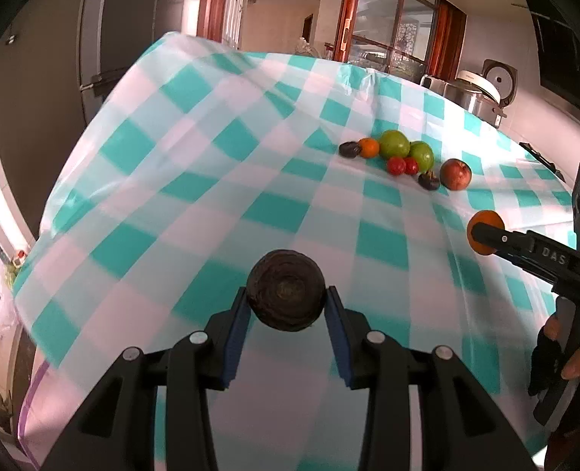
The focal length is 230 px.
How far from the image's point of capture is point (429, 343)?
0.146 metres

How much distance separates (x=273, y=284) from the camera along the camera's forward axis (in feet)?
0.366

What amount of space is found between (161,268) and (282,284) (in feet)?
0.372

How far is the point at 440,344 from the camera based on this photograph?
14.5 cm

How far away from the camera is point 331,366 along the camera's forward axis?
131 mm

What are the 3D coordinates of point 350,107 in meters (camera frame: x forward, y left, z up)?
(0.438, -0.129, 0.275)

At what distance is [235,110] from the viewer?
300 mm

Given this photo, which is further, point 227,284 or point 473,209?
point 473,209

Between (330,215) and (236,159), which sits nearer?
(330,215)

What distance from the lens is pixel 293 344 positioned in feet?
0.459

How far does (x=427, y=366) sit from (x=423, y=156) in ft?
1.362

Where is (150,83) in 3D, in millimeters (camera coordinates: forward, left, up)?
(215, 180, 198)

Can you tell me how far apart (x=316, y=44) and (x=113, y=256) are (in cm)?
495.7

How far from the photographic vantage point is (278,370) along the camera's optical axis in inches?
4.95

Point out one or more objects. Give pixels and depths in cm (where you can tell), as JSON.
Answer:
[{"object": "dark brown round fruit", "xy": [285, 290], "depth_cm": 11.3}, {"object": "rice cooker", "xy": [490, 88]}, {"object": "checked tablecloth", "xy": [199, 146], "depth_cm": 28.9}]

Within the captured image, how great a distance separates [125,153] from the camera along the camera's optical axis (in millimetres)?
226

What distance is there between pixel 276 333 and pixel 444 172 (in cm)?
42.2

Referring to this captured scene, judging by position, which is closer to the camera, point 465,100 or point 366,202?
point 366,202
